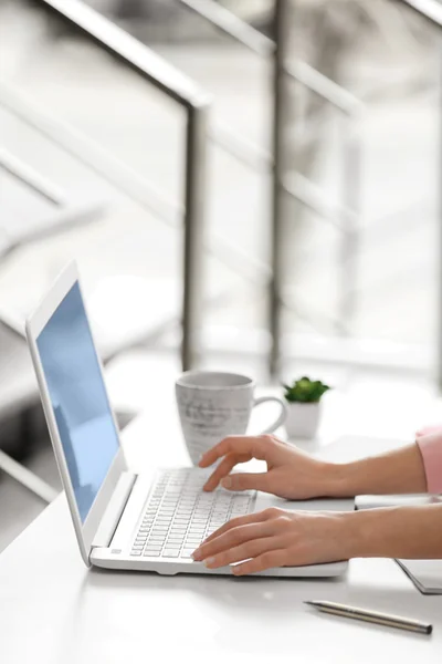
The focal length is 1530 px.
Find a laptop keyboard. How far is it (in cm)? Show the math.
Location: (185, 515)
Endpoints: (132, 547), (254, 491)
Apparent span = sqrt((254 - 132)^2 + (547 - 491)^2) = 134 px
Actual span: about 14.1 cm
Distance from the camera = focal length * actual span / apparent span = 1530 * 14.1 / 134 = 161.0 cm
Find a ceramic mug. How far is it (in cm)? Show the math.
Location: (218, 408)
Endpoints: (179, 414), (281, 398)
Apparent span = sqrt((281 - 179)^2 + (414 - 398)^2) = 103 px
Actual span: about 12.0 cm
Distance from the camera = focal length * actual span / apparent span = 1530 * 12.0 / 103 = 178.3 cm
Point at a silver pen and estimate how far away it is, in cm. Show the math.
Location: (372, 616)
Endpoints: (304, 602), (432, 630)
Apparent span = sqrt((432 - 304)^2 + (630 - 602)^2) = 131 px
Actual span: about 12.0 cm
Distance from the camera = focal length * actual span / apparent span = 1530 * 12.0 / 131 = 140.2 cm
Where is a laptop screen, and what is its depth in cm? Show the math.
Location: (79, 398)
Endpoints: (70, 290), (85, 518)
Apparent span = sqrt((85 - 70)^2 + (518 - 290)^2) = 228 px
Actual span: about 23.4 cm
Distance from the camera = focal length * actual span / apparent span = 1530 * 23.4 / 228 = 157.0 cm
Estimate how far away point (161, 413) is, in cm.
205.9
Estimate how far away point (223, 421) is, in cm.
179.2
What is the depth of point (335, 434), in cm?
197.5
